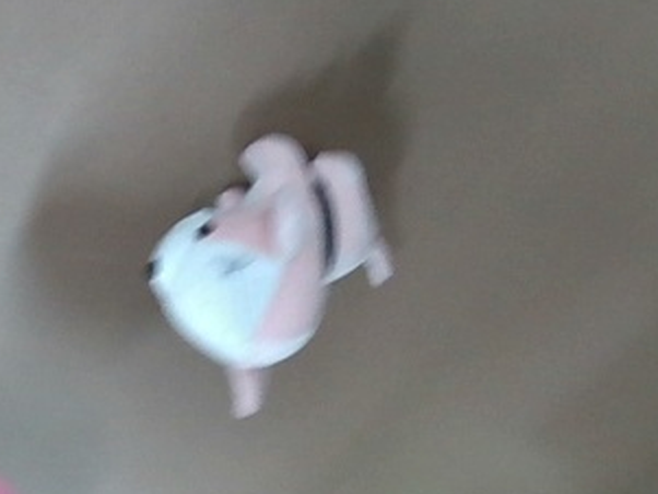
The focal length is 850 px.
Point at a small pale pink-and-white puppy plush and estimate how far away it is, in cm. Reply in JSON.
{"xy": [241, 269], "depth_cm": 51.7}
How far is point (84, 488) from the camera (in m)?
0.875
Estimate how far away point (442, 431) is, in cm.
78.2
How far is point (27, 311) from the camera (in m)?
0.754
